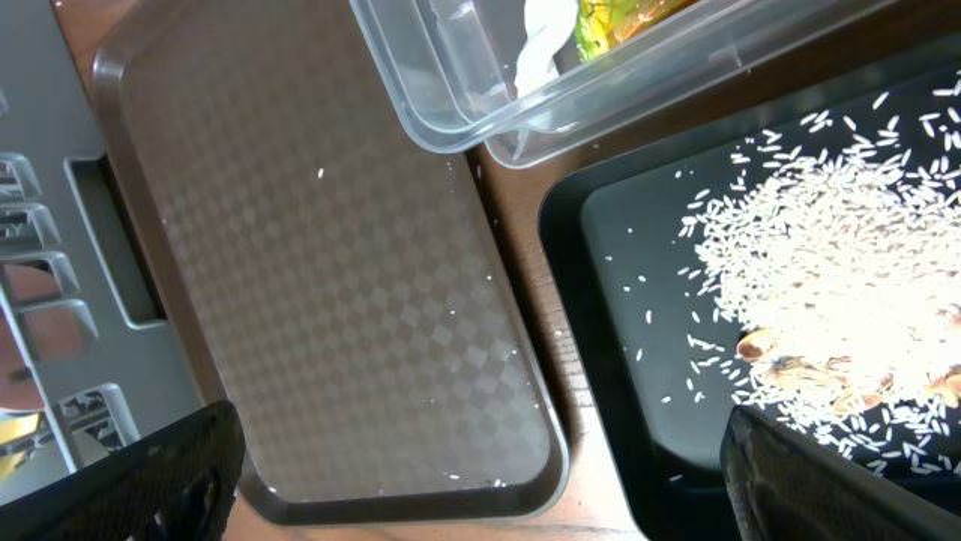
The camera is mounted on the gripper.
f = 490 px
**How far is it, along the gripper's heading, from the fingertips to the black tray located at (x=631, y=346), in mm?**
140

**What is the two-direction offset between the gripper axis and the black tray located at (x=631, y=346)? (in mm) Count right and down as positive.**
[79, 69]

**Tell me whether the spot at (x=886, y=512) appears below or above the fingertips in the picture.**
below

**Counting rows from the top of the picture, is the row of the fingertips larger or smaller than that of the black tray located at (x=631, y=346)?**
larger

